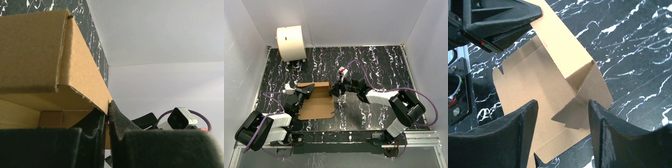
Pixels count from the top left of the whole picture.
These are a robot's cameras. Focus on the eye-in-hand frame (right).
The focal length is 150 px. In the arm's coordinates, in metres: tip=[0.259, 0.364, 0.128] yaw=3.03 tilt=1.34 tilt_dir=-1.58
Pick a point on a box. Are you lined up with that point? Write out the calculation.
Box: at (536, 80)
Spot straight below the gripper: (591, 123)
Offset right in the picture ≈ -0.106 m
Offset up in the picture ≈ 0.096 m
Picture right, in the arm's axes = (cos(yaw), sin(yaw)) = (cos(3.03), sin(3.03)) = (-0.994, 0.111)
Picture up, in the arm's axes = (-sin(yaw), cos(yaw)) = (-0.111, -0.994)
Move = offset right · picture right + offset up · picture up = -0.106 · (-0.994, 0.111) + 0.096 · (-0.111, -0.994) = (0.095, -0.107) m
Target = tip + move = (0.259, 0.364) + (0.095, -0.107) = (0.354, 0.257) m
Distance to move = √(0.095² + (-0.107)²) = 0.143 m
Lined up (within 0.02 m)? 0.143 ≥ 0.02, so no
